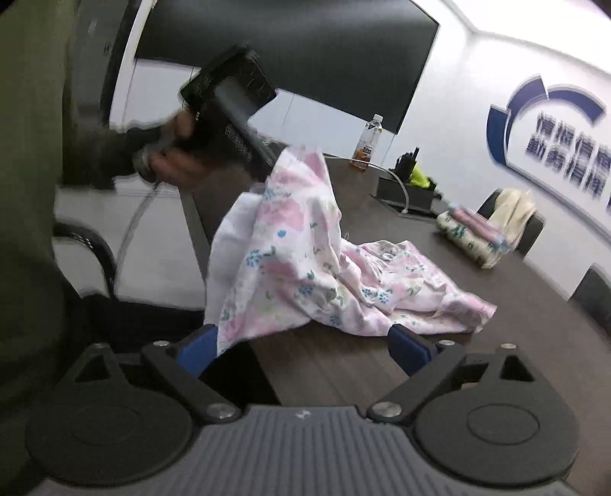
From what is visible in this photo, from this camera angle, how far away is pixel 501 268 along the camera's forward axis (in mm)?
618

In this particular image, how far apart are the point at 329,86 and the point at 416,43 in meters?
1.11

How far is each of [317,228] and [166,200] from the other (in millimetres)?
1968

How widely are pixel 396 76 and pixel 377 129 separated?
1.94 m

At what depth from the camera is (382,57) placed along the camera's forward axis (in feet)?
6.63

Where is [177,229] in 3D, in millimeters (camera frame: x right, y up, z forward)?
(-774, 181, 1612)

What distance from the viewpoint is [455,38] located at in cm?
213.2

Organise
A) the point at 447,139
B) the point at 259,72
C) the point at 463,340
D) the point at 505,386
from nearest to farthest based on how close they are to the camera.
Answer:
1. the point at 505,386
2. the point at 259,72
3. the point at 463,340
4. the point at 447,139

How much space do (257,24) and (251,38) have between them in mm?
123

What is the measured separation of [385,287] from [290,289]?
115 millimetres

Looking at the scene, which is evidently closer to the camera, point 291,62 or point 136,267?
point 136,267

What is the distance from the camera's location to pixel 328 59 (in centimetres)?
186.9

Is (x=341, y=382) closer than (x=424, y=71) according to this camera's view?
Yes

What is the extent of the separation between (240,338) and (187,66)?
6.561 feet

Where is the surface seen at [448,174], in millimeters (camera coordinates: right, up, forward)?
(1540, 900, 2693)

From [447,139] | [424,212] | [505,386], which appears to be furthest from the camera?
[447,139]

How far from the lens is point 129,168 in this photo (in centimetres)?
30.6

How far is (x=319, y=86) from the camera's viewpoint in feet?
6.53

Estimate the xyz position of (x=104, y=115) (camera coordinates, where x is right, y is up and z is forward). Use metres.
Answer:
(-1.360, 0.974, 1.395)

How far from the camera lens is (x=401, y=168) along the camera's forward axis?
0.97 meters

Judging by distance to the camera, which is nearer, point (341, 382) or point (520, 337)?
point (341, 382)

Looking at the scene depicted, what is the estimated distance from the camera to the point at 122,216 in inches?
59.88

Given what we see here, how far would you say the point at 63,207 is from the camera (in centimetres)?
135.4
